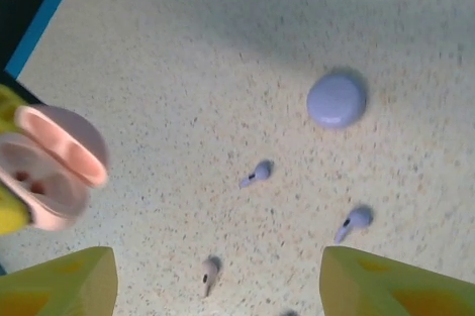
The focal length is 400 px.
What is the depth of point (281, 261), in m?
0.337
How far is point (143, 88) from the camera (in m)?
0.499
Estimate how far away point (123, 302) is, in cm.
40.7
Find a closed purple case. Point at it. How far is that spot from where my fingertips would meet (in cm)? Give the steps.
Where the fingertips would meet: at (217, 266), depth ≈ 9.3 cm
Closed purple case: at (337, 97), depth ≈ 33.8 cm
Ahead = object depth - fingertip depth = 33.8 - 9.3 = 24.5 cm
Right of the fingertips ≈ 10.6 cm
Down from the fingertips ≈ -5.3 cm
Total distance = √(ahead² + right² + down²) = √(24.5² + 10.6² + (-5.3)²) = 27.2 cm
